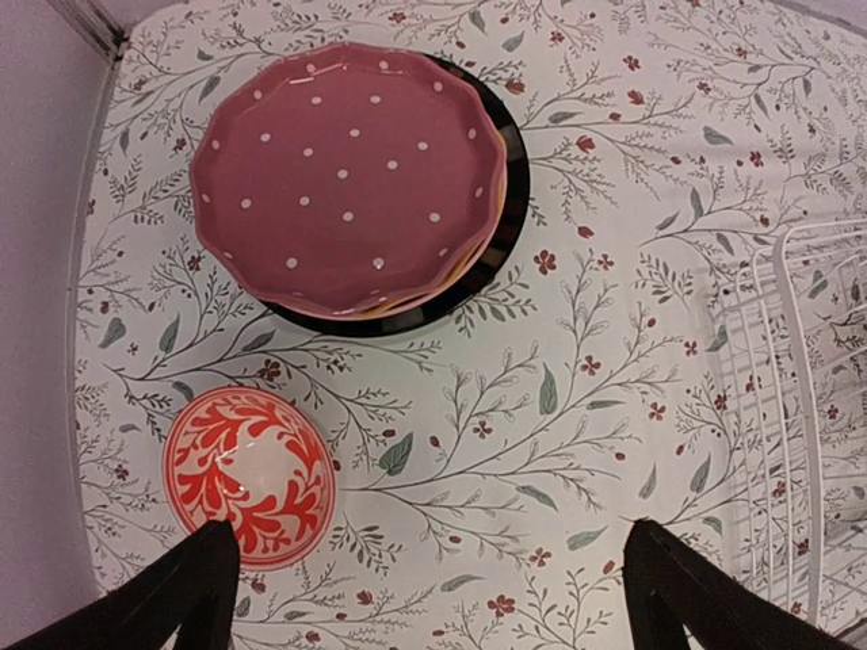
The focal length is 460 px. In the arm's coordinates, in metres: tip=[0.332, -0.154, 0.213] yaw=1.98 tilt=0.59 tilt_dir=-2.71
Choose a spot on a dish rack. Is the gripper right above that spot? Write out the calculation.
Dish rack: pixel (790, 314)
Where the gripper would land: (435, 440)
Gap right in the image ≈ 0.194 m
Gap up in the image ≈ 0.068 m
Image right, in the arm's axes = (cos(yaw), sin(yaw)) = (cos(1.98), sin(1.98)) = (-0.398, 0.917)
Image up, in the arm's axes = (-sin(yaw), cos(yaw)) = (-0.917, -0.398)
Move = gap right · image right + gap up · image up = 0.194 · (-0.398, 0.917) + 0.068 · (-0.917, -0.398) = (-0.140, 0.151) m
Target = tip + move = (0.332, -0.154) + (-0.140, 0.151) = (0.192, -0.003) m
Length of the move = √((-0.140)² + 0.151²) = 0.206 m
Lined up (within 0.02 m)? 0.206 ≥ 0.02, so no
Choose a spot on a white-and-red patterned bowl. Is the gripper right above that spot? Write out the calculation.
White-and-red patterned bowl: pixel (245, 461)
Where the gripper would land: (435, 440)
Gap right in the image ≈ -0.129 m
Gap up in the image ≈ -0.016 m
Image right, in the arm's axes = (cos(yaw), sin(yaw)) = (cos(1.98), sin(1.98)) = (-0.398, 0.917)
Image up, in the arm's axes = (-sin(yaw), cos(yaw)) = (-0.917, -0.398)
Move = gap right · image right + gap up · image up = -0.129 · (-0.398, 0.917) + (-0.016) · (-0.917, -0.398) = (0.066, -0.112) m
Target = tip + move = (0.332, -0.154) + (0.066, -0.112) = (0.398, -0.266) m
Length of the move = √(0.066² + (-0.112)²) = 0.130 m
Lined up (within 0.02 m)? 0.130 ≥ 0.02, so no
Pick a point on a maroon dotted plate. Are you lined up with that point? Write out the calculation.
Maroon dotted plate: pixel (347, 172)
Where the gripper would land: (435, 440)
Gap right in the image ≈ -0.054 m
Gap up in the image ≈ 0.167 m
Image right, in the arm's axes = (cos(yaw), sin(yaw)) = (cos(1.98), sin(1.98)) = (-0.398, 0.917)
Image up, in the arm's axes = (-sin(yaw), cos(yaw)) = (-0.917, -0.398)
Move = gap right · image right + gap up · image up = -0.054 · (-0.398, 0.917) + 0.167 · (-0.917, -0.398) = (-0.132, -0.116) m
Target = tip + move = (0.332, -0.154) + (-0.132, -0.116) = (0.200, -0.270) m
Length of the move = √((-0.132)² + (-0.116)²) = 0.176 m
Lined up (within 0.02 m)? 0.176 ≥ 0.02, so no
